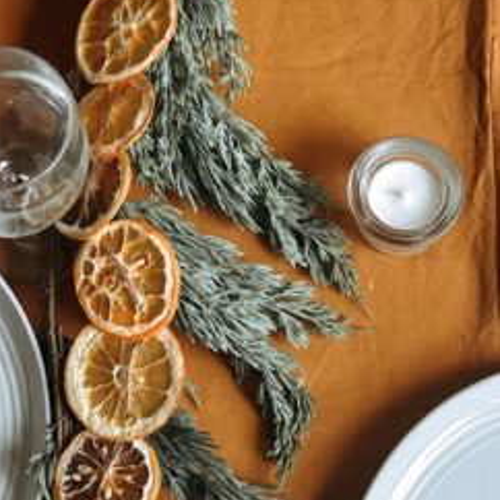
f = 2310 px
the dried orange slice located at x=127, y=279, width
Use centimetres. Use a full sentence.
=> The dried orange slice located at x=127, y=279 is approximately 5.9 cm in width.
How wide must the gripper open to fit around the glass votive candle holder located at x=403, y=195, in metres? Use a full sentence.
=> In reality, the glass votive candle holder located at x=403, y=195 is 0.059 m wide.
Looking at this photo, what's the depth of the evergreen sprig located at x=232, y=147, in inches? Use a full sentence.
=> Along the camera's viewing axis, the evergreen sprig located at x=232, y=147 is 47.1 in out.
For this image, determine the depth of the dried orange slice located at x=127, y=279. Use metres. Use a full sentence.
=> Seen from the camera, the dried orange slice located at x=127, y=279 lies at a depth of 1.152 m.
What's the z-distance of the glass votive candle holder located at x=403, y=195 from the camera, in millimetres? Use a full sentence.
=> The camera sees the glass votive candle holder located at x=403, y=195 at a depth of 1190 mm.
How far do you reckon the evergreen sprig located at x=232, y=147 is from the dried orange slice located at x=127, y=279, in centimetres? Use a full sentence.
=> The distance from the evergreen sprig located at x=232, y=147 to the dried orange slice located at x=127, y=279 is 9.4 cm.
